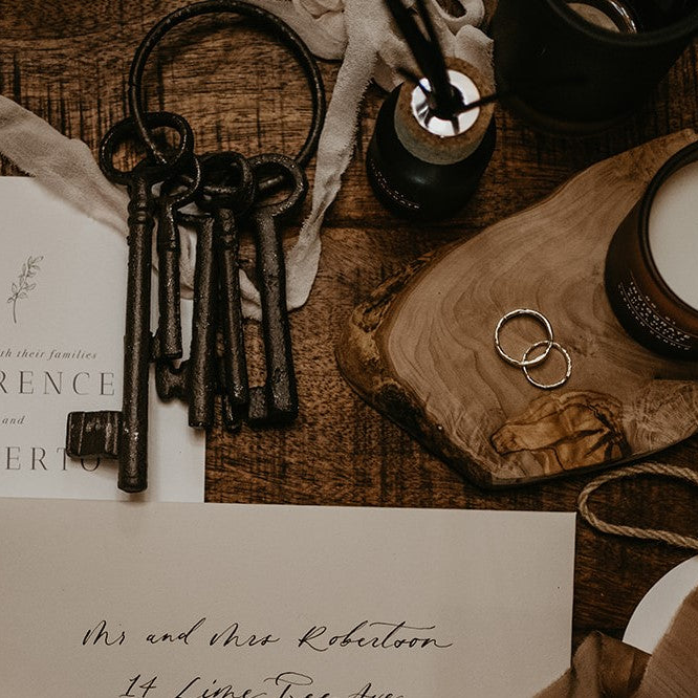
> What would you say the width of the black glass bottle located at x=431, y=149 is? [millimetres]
Close to 51 mm.
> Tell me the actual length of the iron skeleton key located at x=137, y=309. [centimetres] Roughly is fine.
Maybe 12 cm.
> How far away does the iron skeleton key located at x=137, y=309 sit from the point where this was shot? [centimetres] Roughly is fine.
37 cm from the camera.
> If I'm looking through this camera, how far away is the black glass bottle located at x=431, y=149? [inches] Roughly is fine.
13 in.
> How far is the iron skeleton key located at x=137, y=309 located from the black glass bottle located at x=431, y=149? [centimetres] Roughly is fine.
Just about 11 cm.
